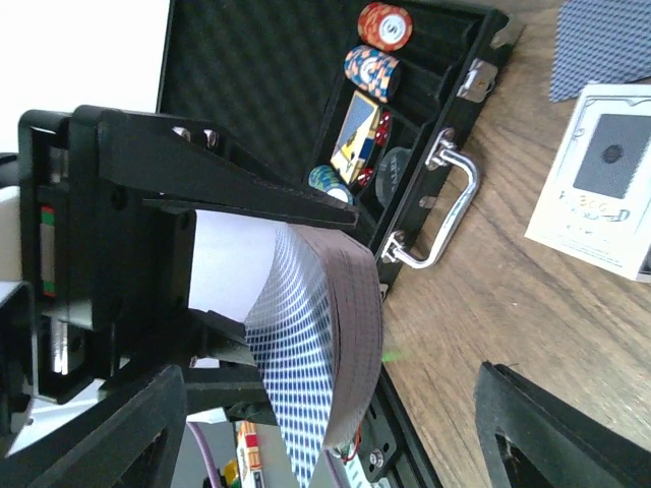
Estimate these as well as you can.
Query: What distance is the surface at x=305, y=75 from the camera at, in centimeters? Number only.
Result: 48.1
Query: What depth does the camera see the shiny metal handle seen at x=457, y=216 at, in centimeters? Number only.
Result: 31.3
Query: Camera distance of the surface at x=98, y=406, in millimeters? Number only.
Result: 70
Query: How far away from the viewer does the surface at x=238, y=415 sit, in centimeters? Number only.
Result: 35.9
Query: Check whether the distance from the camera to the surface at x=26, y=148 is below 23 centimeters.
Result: Yes.
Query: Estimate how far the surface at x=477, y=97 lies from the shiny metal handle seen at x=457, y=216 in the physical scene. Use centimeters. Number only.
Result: 9.1
